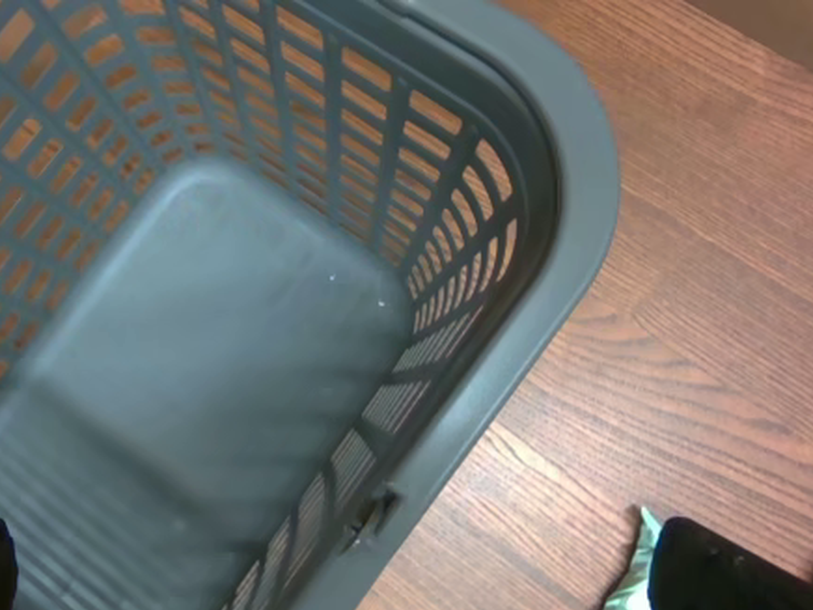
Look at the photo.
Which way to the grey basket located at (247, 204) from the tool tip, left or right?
The grey basket? left.
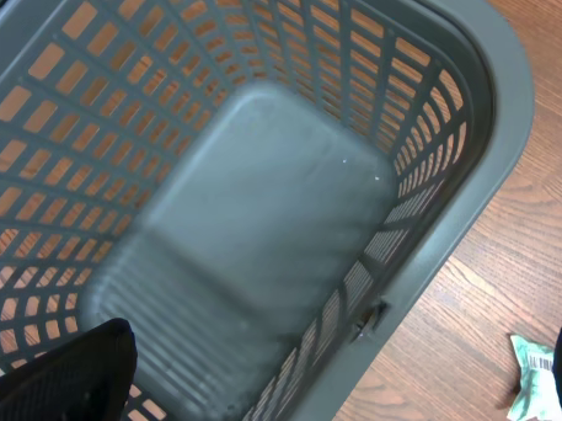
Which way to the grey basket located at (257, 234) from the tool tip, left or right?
The grey basket? left.
